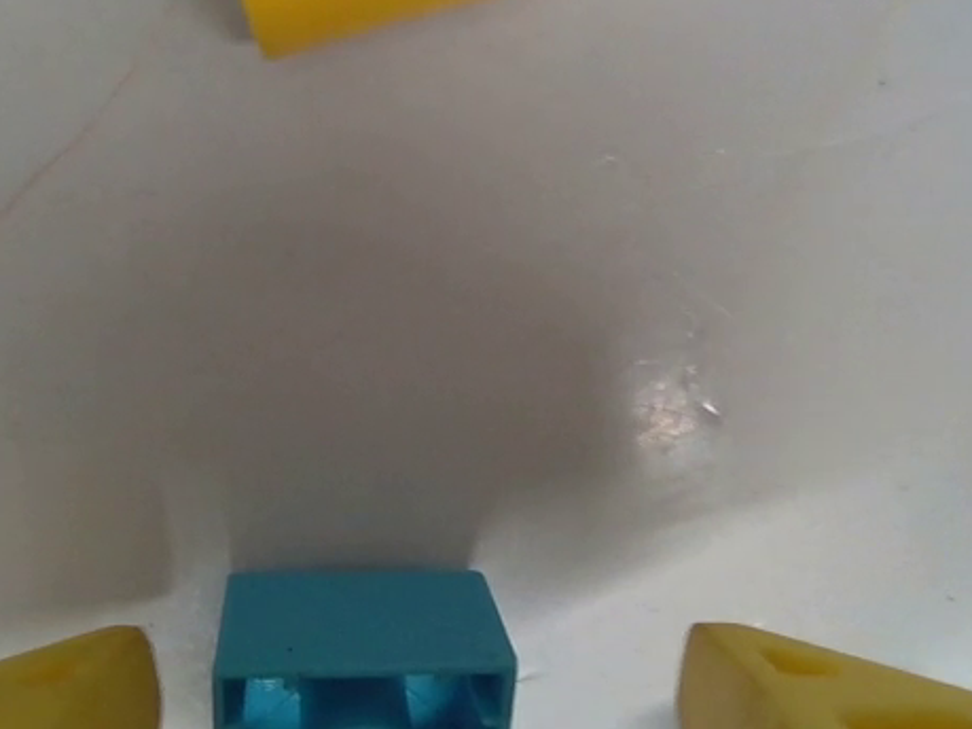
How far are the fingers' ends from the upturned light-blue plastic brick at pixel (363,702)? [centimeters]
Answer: 0.7 cm.
